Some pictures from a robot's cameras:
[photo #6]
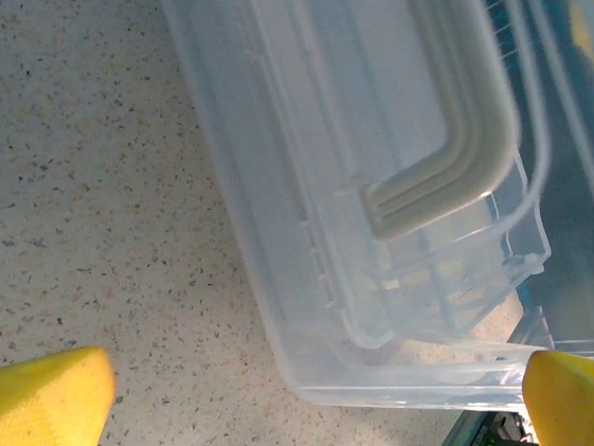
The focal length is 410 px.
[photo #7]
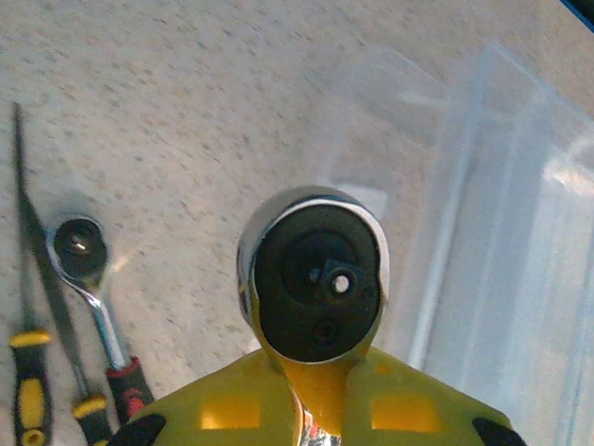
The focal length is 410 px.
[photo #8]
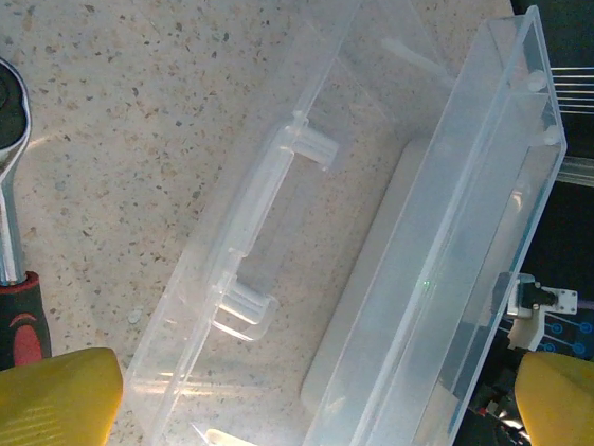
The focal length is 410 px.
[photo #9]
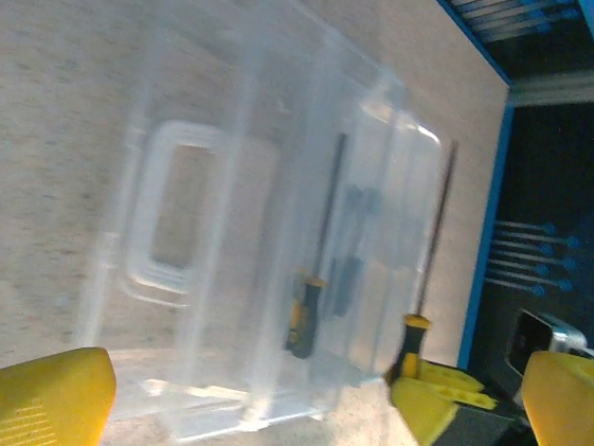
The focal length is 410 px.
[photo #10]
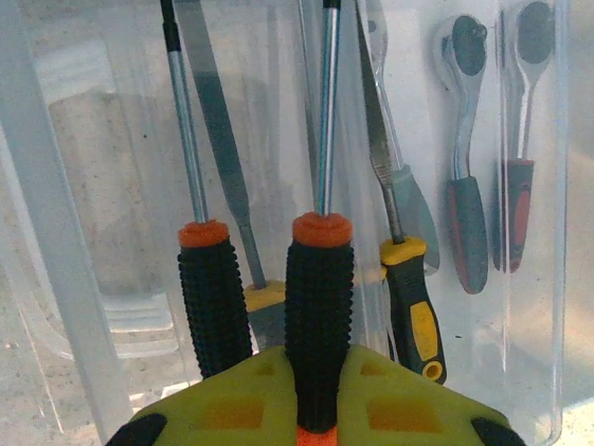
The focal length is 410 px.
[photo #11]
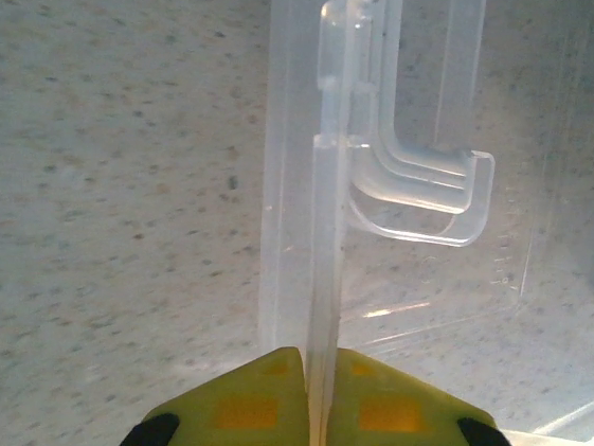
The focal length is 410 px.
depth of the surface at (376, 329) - 18.6 centimetres.
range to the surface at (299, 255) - 16.8 centimetres.
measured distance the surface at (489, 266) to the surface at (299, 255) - 9.2 centimetres.
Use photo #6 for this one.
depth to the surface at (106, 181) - 22.6 centimetres.
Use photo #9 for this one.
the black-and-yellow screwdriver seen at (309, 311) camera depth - 30.8 centimetres.
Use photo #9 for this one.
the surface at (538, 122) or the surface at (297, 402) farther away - The surface at (538, 122).
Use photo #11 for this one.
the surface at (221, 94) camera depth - 15.3 centimetres.
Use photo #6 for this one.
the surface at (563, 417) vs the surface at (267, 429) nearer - The surface at (563, 417).
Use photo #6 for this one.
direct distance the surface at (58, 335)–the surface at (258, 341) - 11.7 centimetres.
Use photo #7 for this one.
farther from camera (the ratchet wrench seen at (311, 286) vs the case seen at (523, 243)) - The case.
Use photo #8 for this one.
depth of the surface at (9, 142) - 14.8 centimetres.
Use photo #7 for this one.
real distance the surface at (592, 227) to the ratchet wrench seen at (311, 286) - 53.9 centimetres.
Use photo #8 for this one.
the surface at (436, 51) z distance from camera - 36.1 centimetres.
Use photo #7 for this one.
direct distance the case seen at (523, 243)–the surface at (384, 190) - 19.1 centimetres.
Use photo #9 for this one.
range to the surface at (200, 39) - 31.8 centimetres.
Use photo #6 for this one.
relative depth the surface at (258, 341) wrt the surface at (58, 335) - 7.5 centimetres.
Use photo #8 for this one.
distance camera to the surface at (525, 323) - 35.7 centimetres.
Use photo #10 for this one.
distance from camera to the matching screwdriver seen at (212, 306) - 9.6 centimetres.
